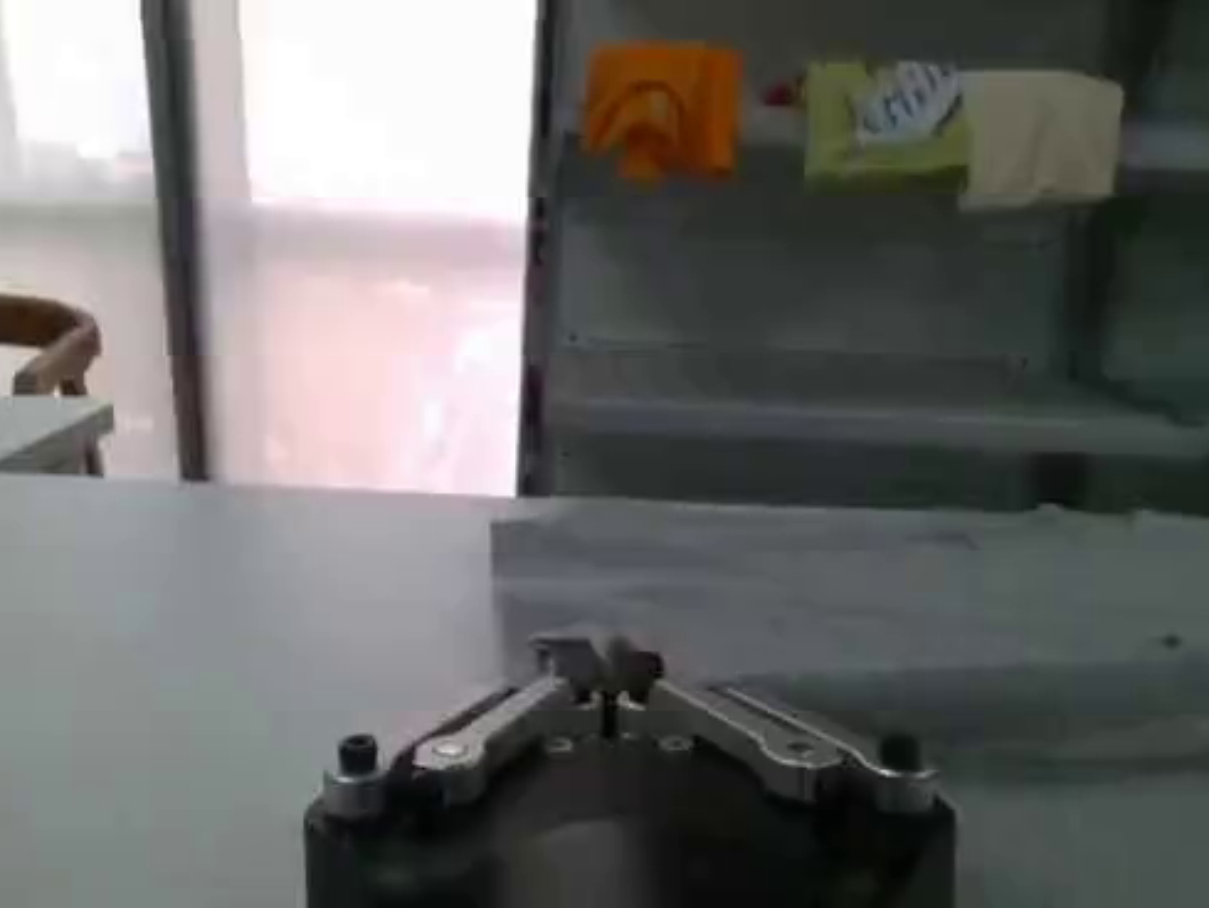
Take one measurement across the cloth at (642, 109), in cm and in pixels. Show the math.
Real span: about 17.8 cm
Edge pixels: (585, 105), (737, 118)
Apparent span = sqrt((737 - 585)^2 + (118 - 105)^2) = 153 px
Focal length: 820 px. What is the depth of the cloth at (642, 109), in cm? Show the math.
Depth = focal length * real span / apparent span = 820 * 17.8 / 153 = 95.4 cm
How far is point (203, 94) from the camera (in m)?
1.50
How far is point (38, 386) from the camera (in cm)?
112.6
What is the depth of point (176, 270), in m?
1.58
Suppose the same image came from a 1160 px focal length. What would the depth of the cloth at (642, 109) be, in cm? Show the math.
Depth = focal length * real span / apparent span = 1160 * 17.8 / 153 = 135.0 cm
